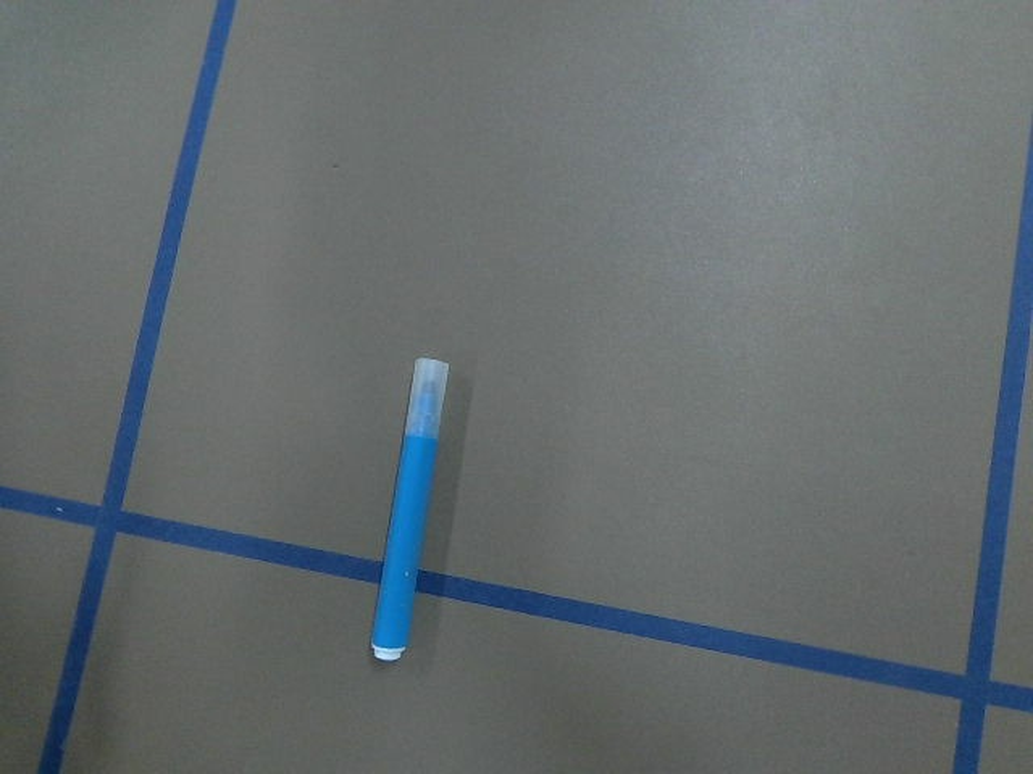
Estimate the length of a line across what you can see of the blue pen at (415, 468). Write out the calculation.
Real size: about 13.4 cm
Endpoints: (386, 660), (433, 359)
Size in pixels = sqrt((433 - 386)^2 + (660 - 359)^2) = 305 px
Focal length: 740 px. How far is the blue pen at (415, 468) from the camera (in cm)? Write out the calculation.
Distance = focal length * real size / size in pixels = 740 * 13.4 / 305 = 32.5 cm
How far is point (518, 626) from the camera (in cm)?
33.3
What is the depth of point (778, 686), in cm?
32.2
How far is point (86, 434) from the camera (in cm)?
35.7
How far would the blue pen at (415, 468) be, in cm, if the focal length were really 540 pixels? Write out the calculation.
Distance = focal length * real size / size in pixels = 540 * 13.4 / 305 = 23.7 cm
